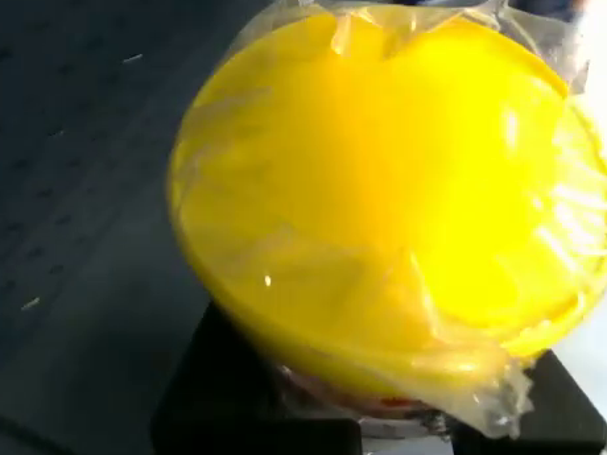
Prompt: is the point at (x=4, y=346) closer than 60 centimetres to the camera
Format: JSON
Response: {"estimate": true}

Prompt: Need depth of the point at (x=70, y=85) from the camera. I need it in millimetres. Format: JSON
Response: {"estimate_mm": 251}

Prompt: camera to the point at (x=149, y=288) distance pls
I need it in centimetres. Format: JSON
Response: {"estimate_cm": 28.6}

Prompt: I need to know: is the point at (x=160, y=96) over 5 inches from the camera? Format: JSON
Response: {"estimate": true}

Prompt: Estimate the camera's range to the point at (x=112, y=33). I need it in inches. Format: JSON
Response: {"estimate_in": 10.3}

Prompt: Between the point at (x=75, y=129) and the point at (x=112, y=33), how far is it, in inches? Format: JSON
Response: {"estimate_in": 2.4}

